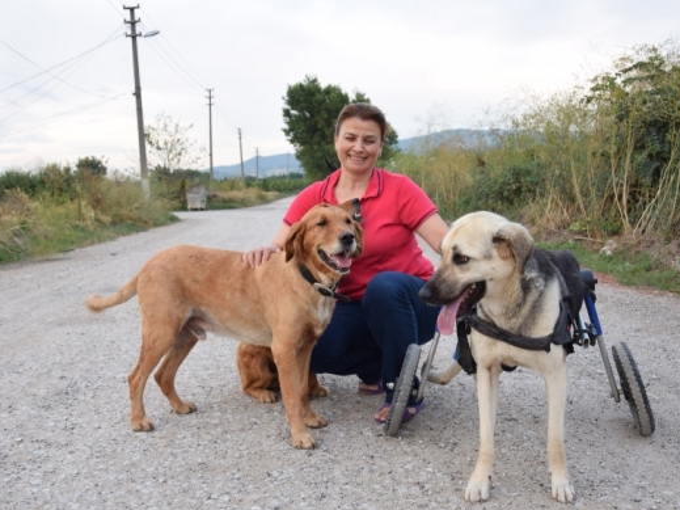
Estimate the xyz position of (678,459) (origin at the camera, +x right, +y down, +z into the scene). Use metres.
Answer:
(1.73, 1.05, 3.08)

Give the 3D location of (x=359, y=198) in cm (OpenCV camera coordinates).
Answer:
(13, -37, 397)

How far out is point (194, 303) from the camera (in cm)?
382

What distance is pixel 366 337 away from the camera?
398 centimetres

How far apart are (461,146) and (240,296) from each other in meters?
14.4

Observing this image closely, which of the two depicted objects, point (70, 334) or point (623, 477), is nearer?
point (623, 477)

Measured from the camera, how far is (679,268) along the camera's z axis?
25.2 ft

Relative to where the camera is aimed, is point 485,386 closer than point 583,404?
Yes

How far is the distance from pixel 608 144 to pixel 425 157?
8.89 metres

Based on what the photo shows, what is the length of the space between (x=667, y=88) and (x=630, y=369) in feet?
23.8

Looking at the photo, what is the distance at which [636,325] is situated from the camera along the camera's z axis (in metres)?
5.84

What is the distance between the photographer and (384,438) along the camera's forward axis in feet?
11.5

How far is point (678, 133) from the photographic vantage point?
27.5 ft

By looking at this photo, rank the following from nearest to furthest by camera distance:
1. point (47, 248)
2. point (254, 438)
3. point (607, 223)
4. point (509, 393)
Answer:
1. point (254, 438)
2. point (509, 393)
3. point (607, 223)
4. point (47, 248)

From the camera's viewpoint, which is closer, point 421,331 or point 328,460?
point 328,460

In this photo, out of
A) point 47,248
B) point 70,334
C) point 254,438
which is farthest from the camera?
point 47,248

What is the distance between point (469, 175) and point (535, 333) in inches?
528

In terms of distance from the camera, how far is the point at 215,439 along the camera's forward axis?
350cm

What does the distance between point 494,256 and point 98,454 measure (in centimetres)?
237

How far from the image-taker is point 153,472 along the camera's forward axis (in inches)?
122

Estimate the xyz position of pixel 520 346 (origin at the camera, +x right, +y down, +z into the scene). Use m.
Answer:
(0.83, 0.42, 2.76)

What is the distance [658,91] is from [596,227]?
2295 millimetres

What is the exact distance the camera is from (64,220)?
52.5 ft
